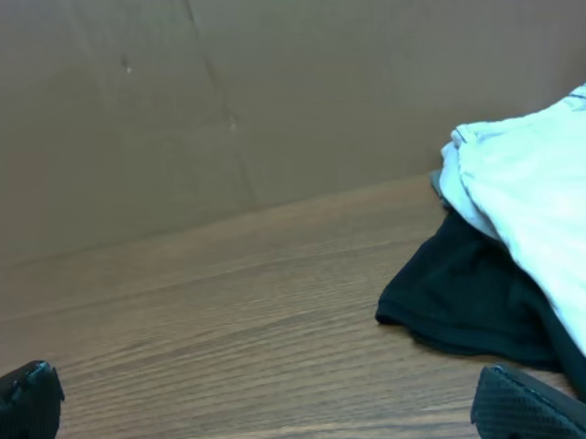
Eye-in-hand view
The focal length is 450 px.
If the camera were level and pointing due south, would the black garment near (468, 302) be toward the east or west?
West

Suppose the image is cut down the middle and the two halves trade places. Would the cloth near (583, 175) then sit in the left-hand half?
Yes

